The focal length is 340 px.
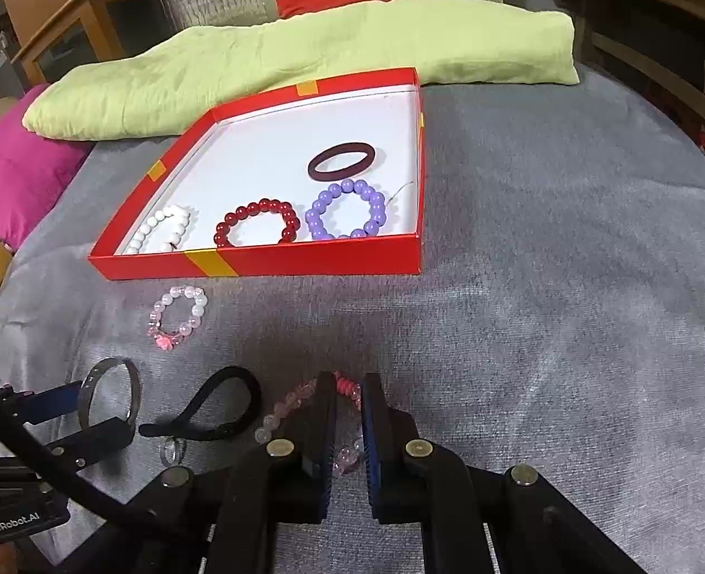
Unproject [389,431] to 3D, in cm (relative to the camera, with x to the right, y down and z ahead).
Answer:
(1.1, 4.0, 8.9)

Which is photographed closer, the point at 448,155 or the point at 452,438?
the point at 452,438

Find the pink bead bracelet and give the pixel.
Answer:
(284, 409)

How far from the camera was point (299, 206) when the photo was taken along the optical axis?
23.2cm

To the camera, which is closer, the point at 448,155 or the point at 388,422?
the point at 388,422

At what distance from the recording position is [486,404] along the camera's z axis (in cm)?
13.3

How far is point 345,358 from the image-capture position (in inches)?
6.31

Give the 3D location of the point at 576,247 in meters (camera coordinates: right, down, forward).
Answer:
(0.136, -0.024, 0.175)

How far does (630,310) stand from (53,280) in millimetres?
502

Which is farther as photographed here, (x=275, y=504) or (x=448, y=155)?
(x=448, y=155)

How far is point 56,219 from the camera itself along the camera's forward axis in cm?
36.8

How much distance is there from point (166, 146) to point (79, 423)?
0.385 metres

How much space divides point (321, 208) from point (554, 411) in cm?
17.8

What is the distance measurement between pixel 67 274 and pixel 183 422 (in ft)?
0.850

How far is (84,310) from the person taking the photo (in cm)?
22.7

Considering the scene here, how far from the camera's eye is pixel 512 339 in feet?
0.487

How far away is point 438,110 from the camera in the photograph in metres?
0.304

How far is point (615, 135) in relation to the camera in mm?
247
